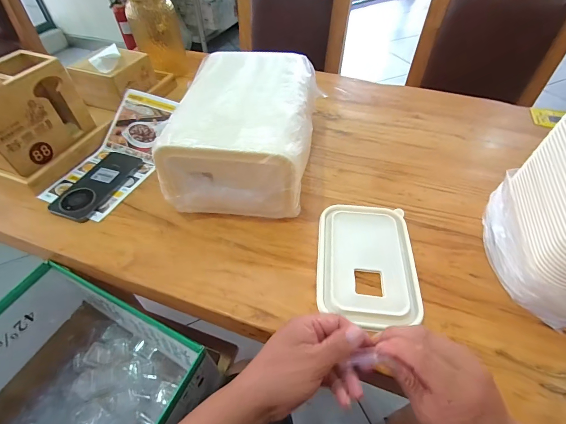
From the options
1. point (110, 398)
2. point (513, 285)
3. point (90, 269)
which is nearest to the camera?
point (513, 285)

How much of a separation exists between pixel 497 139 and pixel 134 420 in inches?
34.78

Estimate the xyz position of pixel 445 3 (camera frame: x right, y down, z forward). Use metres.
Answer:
(0.523, -0.670, 0.968)

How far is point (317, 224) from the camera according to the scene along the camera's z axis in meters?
0.48

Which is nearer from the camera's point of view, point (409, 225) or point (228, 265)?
point (228, 265)

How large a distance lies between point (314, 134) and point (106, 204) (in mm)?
412

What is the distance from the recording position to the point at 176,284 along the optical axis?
40.6 centimetres

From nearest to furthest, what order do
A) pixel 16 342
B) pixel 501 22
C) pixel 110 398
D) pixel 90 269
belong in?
pixel 90 269 → pixel 16 342 → pixel 110 398 → pixel 501 22

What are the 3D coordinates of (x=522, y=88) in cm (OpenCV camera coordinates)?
(79.5, -41.0, 100.1)

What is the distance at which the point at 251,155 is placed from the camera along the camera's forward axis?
15.19 inches

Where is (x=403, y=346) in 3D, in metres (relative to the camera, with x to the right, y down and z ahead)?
(0.105, 0.117, 0.264)

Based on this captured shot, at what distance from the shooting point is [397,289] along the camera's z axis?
39.8 cm

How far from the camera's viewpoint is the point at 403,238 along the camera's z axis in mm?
454

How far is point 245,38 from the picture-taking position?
1.24 metres

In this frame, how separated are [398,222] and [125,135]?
54.0 centimetres

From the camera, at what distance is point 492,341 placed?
366 mm

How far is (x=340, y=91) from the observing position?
0.75m

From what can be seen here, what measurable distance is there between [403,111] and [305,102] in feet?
1.08

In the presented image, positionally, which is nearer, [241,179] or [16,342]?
[241,179]

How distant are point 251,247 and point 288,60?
351 mm

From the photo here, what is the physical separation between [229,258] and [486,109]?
699 mm

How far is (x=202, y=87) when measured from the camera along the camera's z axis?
0.48m

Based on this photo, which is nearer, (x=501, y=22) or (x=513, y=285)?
(x=513, y=285)
